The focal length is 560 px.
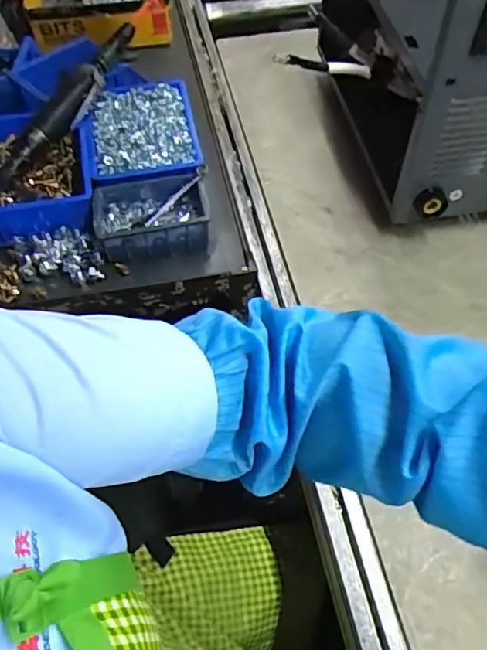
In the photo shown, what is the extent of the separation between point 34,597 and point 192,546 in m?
0.459

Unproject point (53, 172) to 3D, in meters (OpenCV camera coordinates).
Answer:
(-0.266, -0.211, 0.813)

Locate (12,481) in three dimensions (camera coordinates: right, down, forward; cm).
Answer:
(-9.6, 6.5, 22.9)

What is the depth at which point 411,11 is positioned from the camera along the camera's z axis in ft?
2.403

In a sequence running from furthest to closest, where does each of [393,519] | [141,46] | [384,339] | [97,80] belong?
[141,46]
[97,80]
[393,519]
[384,339]

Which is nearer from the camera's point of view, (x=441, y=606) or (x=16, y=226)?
(x=441, y=606)

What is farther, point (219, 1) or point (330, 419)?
point (219, 1)

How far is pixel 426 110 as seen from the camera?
2.099 feet

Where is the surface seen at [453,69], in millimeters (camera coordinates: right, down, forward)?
(214, -258, 597)

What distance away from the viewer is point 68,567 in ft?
0.790

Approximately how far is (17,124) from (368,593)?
76.0cm

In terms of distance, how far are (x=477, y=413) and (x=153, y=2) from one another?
100.0 centimetres

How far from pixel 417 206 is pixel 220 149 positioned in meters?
0.357

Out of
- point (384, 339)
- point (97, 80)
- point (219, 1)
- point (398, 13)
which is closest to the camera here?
point (384, 339)

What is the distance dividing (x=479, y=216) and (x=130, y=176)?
48.1cm

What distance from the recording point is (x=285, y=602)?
27.73 inches

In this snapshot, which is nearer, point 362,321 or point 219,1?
point 362,321

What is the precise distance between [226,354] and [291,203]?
0.558 meters

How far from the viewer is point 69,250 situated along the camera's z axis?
2.427ft

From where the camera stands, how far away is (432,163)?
69.5cm

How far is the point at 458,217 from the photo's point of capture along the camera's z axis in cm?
78.5

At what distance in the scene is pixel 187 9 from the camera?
122.7 centimetres

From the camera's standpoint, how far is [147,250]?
0.745 metres
